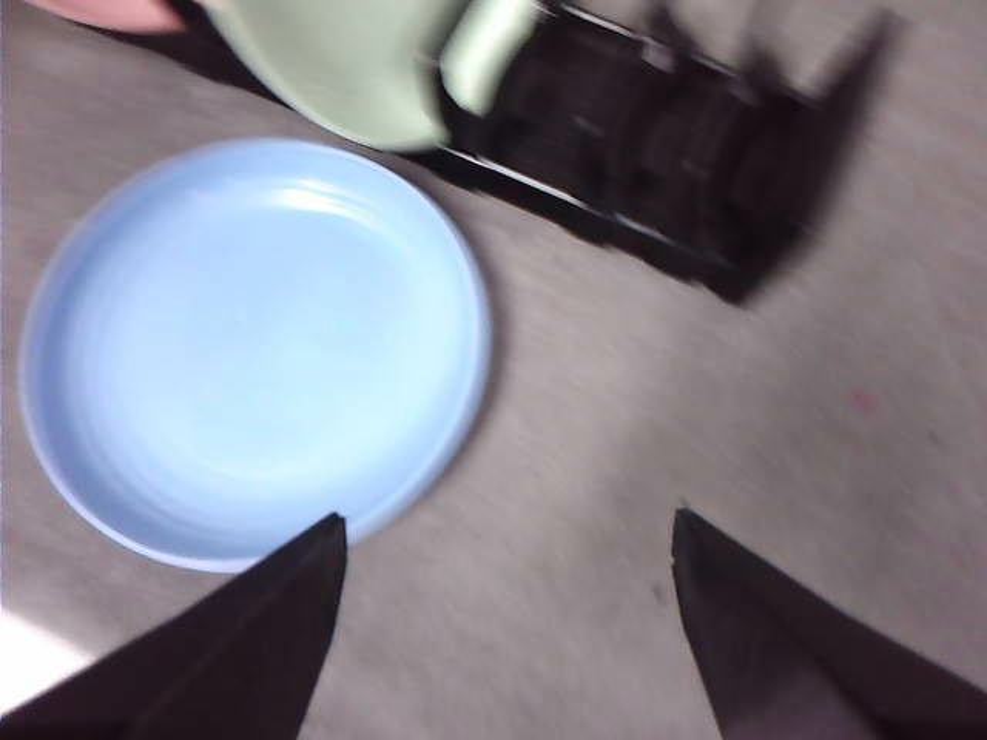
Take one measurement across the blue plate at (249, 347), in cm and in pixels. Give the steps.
True size ≈ 20.7 cm
Opposite edges: (23, 407), (486, 295)
Size in pixels = sqrt((486 - 23)^2 + (407 - 295)^2) = 476 px
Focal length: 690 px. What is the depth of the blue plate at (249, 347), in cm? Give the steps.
Depth = focal length * true size / size in pixels = 690 * 20.7 / 476 = 30.0 cm
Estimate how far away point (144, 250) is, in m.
0.347
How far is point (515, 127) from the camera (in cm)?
35.6
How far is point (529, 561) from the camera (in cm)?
30.8
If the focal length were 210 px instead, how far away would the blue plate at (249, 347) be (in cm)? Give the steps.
Depth = focal length * true size / size in pixels = 210 * 20.7 / 476 = 9.1 cm
